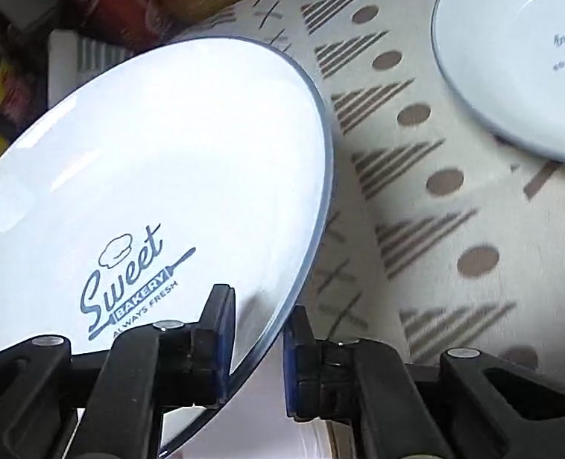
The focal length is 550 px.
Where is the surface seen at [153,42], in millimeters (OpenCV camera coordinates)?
(-101, -145, 406)

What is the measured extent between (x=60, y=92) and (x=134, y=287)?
193 millimetres

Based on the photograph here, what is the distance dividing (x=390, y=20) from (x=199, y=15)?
148mm

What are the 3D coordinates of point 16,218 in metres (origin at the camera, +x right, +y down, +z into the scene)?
(-0.114, -0.003, 0.219)

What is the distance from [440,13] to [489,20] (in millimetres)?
29

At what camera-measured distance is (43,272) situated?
20.8 centimetres

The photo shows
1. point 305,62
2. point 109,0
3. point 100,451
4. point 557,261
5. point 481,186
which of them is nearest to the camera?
point 100,451

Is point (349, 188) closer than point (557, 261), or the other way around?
point (557, 261)

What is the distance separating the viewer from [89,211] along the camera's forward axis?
215 millimetres

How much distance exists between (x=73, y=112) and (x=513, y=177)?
193 millimetres

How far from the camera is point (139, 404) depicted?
0.237ft

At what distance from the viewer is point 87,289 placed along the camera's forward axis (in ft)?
0.657

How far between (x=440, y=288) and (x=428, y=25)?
15.6 centimetres

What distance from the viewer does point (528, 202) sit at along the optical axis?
21.6 centimetres

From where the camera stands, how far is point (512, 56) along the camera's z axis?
0.249 metres

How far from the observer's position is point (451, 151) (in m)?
0.245

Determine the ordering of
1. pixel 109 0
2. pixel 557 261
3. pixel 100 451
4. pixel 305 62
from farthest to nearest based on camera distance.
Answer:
pixel 109 0 → pixel 305 62 → pixel 557 261 → pixel 100 451

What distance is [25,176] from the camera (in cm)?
22.3

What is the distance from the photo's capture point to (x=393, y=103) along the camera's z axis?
0.274 metres

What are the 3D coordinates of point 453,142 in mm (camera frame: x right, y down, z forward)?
(80, -39, 247)

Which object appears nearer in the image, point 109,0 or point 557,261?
point 557,261

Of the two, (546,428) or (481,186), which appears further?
(481,186)

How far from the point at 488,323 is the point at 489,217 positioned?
0.150ft
